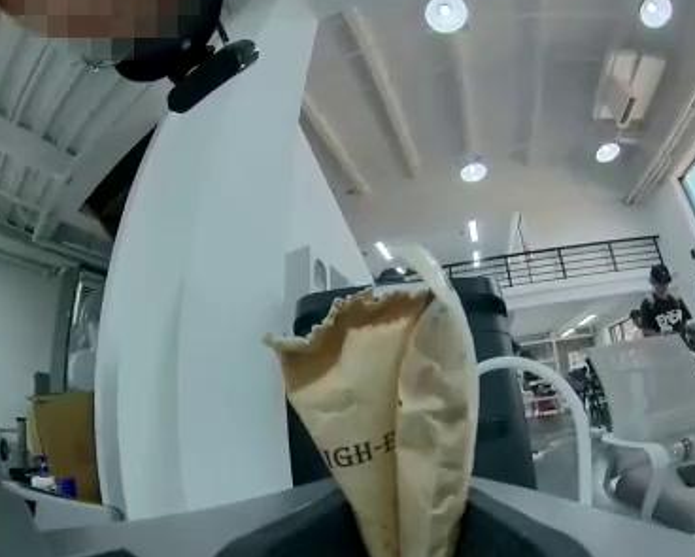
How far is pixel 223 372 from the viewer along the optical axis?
440 millimetres

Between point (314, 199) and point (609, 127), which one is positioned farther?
point (609, 127)

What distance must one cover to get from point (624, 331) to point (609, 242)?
187.8cm

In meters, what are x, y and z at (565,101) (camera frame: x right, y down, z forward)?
(3.601, -3.368, 3.889)

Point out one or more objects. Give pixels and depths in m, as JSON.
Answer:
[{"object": "packet", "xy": [388, 414], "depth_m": 0.072}]

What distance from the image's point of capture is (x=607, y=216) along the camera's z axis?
4.576 meters

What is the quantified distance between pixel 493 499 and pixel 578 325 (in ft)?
21.708

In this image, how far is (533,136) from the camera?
474.6 cm

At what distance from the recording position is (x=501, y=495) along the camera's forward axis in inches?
2.35

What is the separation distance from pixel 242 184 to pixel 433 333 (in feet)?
1.967

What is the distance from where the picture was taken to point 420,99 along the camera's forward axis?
4779mm

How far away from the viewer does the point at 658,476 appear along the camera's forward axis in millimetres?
309

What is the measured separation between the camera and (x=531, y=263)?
5121 millimetres

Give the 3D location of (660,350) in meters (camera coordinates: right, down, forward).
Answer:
(1.129, 0.211, 0.642)

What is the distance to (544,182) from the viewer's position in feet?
17.089

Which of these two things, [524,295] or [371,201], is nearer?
[524,295]

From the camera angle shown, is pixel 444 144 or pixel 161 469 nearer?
pixel 161 469

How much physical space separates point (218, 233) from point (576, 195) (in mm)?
6922
